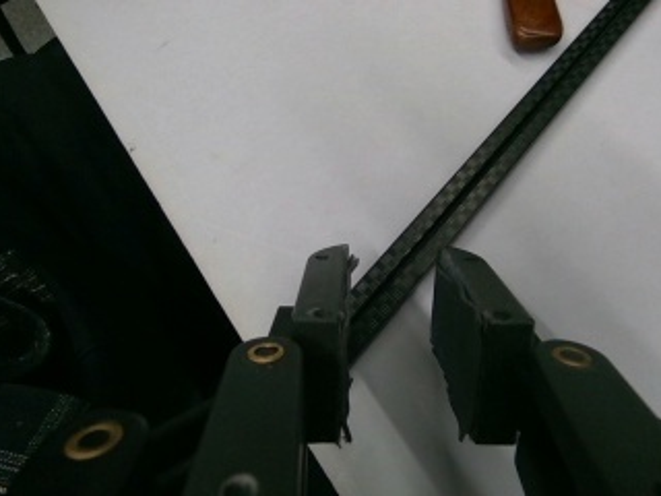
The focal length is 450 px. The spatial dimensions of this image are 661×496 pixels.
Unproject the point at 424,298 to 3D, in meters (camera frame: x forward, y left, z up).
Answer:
(0.118, -0.025, -0.013)

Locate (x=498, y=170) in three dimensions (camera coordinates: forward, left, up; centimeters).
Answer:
(12.5, -4.8, 2.2)

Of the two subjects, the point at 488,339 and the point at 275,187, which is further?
the point at 275,187

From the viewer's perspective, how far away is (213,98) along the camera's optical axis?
15.7 centimetres

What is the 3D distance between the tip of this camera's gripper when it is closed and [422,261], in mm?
14

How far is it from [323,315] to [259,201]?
74 millimetres

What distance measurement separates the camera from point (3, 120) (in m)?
0.241

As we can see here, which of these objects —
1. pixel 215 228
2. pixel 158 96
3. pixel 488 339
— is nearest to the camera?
pixel 488 339

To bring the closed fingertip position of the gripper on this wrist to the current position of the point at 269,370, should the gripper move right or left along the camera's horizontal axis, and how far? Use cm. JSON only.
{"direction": "left", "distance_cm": 2.1}

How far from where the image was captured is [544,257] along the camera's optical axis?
115mm

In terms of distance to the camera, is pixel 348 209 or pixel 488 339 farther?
pixel 348 209

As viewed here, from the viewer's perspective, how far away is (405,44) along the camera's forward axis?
0.492 ft

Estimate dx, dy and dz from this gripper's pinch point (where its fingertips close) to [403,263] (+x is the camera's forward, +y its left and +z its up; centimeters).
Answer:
(0.9, -0.7, 0.2)

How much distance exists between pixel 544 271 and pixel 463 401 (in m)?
0.055

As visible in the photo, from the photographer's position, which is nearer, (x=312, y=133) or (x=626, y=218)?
(x=626, y=218)

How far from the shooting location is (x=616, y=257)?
11.2cm

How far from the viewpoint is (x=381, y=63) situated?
0.149 meters

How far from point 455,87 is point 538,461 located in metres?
0.112

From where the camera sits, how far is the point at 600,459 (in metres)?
0.046

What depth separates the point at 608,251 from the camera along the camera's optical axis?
0.113m

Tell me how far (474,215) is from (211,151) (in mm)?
86

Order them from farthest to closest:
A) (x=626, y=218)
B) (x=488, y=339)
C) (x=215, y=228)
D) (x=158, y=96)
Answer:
(x=158, y=96) → (x=215, y=228) → (x=626, y=218) → (x=488, y=339)

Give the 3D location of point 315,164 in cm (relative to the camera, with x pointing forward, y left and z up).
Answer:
(14.0, 0.5, 2.6)

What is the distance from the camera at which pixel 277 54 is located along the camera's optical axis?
15.9 cm

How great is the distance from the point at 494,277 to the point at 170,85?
0.136 m

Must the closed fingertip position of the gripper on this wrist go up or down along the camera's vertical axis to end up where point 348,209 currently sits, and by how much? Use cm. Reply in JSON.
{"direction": "up", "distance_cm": 1.8}

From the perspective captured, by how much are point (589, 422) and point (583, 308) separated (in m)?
0.066
